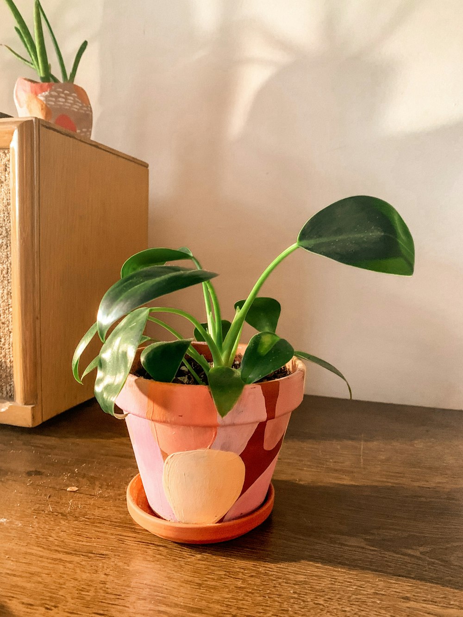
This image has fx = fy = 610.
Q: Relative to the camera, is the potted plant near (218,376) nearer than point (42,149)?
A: Yes
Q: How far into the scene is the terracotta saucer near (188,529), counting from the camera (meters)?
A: 0.459 m
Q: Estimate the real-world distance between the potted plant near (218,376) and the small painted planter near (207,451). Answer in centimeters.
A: 6.1 cm
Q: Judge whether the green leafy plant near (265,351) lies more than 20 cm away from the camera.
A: Yes
